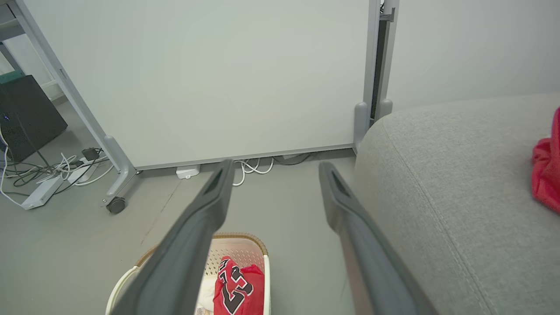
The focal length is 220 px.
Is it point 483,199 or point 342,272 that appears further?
point 342,272

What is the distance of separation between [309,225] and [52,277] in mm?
821

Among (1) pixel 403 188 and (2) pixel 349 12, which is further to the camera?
(2) pixel 349 12

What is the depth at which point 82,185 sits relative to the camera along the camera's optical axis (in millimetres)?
1002

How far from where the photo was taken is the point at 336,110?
0.727 m

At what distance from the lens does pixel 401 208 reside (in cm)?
28.4

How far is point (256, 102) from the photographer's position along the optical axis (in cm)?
71.6

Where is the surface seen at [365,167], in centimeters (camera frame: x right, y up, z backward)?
(17.4, -2.3, -42.8)

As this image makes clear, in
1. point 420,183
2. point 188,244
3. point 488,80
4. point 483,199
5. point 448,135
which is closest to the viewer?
point 188,244

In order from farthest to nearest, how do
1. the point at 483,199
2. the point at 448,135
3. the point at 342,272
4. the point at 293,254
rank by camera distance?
the point at 293,254 → the point at 342,272 → the point at 448,135 → the point at 483,199

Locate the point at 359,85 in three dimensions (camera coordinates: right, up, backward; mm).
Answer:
(258, 225, -673)

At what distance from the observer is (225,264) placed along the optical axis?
0.440 metres

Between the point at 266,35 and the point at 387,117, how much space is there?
1.314 ft

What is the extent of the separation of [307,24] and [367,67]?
0.221 metres

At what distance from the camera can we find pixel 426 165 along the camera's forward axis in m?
0.289

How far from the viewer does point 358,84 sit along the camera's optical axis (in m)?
0.669

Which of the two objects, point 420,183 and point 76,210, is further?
point 76,210

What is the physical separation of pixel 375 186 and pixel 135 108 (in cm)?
80.3

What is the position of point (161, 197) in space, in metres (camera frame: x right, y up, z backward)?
(-0.471, -0.164, -0.845)

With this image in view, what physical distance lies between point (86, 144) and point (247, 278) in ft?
5.330

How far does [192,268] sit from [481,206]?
28.7cm

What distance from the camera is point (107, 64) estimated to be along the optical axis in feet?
2.134

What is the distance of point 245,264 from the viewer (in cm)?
51.7
